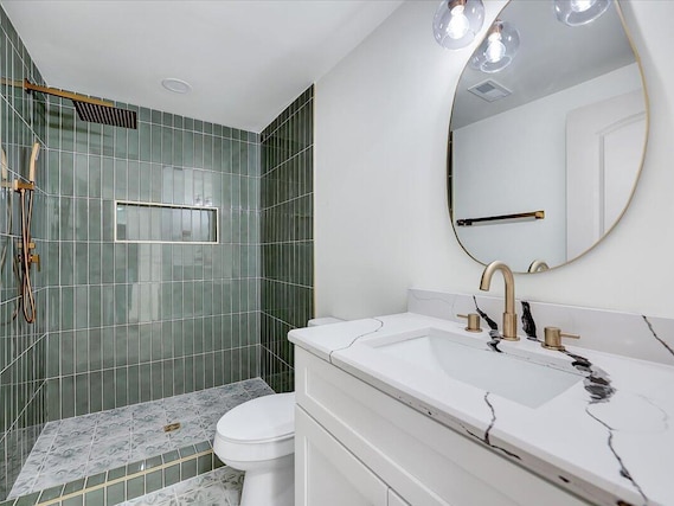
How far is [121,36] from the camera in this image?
1653mm

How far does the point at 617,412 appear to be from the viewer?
54cm

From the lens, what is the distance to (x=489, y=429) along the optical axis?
1.60 ft

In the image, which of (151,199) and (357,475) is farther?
(151,199)

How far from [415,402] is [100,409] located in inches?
105

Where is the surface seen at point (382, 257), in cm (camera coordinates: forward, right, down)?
(156, 21, 2)

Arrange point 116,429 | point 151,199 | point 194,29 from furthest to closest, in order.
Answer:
point 151,199 → point 116,429 → point 194,29

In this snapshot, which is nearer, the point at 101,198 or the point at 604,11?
the point at 604,11

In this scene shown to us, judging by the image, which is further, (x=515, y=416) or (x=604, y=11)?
(x=604, y=11)

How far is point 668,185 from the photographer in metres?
0.78

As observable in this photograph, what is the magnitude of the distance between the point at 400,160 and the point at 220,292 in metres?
1.99

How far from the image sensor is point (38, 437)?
192 cm

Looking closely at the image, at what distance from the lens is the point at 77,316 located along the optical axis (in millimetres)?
2230

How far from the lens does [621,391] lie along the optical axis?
0.63 meters

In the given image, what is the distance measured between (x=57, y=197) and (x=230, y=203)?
1182 millimetres

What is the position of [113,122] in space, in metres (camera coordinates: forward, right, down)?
(2.13, -1.52, -0.88)

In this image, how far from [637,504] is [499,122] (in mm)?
1088

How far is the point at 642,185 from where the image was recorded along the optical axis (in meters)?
0.82

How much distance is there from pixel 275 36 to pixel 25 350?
2142mm

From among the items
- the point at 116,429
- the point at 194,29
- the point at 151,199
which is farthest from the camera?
the point at 151,199

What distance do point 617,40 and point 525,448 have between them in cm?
102

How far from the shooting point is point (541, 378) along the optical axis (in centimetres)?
83

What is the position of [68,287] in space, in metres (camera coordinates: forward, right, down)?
(2.20, -1.89, 0.24)
